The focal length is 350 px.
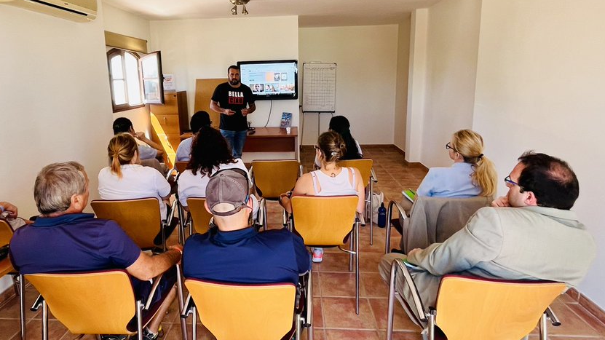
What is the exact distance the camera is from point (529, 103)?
3.06m

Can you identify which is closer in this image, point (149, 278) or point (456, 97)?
point (149, 278)

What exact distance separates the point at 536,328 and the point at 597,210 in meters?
0.85

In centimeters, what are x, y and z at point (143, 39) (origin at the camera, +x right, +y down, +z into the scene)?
(-264, -216, 542)

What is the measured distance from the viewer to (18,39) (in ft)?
8.32

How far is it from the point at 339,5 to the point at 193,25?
2.51m

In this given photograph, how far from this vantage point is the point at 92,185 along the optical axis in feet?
12.4

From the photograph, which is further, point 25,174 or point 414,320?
point 25,174

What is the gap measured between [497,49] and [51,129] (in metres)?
4.26

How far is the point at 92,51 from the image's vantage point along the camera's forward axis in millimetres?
3574

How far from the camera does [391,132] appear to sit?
8018 mm

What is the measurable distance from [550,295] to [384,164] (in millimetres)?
5139

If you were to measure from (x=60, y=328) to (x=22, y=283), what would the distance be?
0.47m

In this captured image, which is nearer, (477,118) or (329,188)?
(329,188)

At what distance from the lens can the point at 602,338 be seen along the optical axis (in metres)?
2.41

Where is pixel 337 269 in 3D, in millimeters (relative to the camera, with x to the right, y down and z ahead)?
(272, 826, 3076)

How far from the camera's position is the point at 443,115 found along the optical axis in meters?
5.29

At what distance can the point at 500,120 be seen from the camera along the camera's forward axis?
3512mm

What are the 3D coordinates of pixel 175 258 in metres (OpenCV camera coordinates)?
(-0.70, 0.48, 1.90)

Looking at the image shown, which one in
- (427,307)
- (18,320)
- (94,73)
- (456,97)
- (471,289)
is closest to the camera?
(471,289)

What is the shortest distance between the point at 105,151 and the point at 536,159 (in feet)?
13.4

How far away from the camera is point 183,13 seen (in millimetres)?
5081

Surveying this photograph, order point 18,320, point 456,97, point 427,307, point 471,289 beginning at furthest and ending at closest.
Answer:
point 456,97
point 18,320
point 427,307
point 471,289
